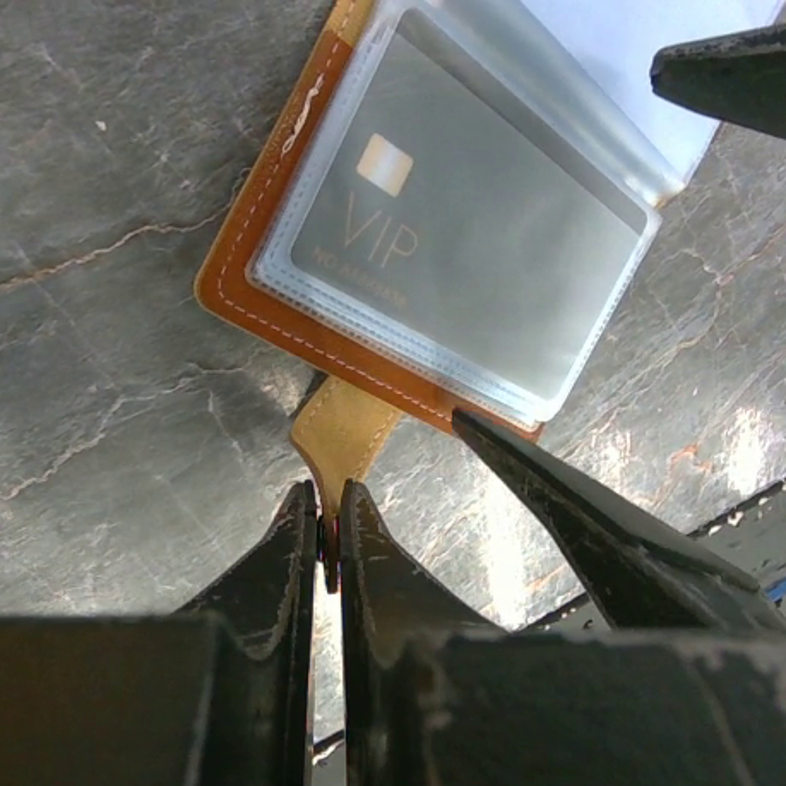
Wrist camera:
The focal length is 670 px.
Q1. Is the breadth of the black VIP card smaller than 20 mm?
A1. No.

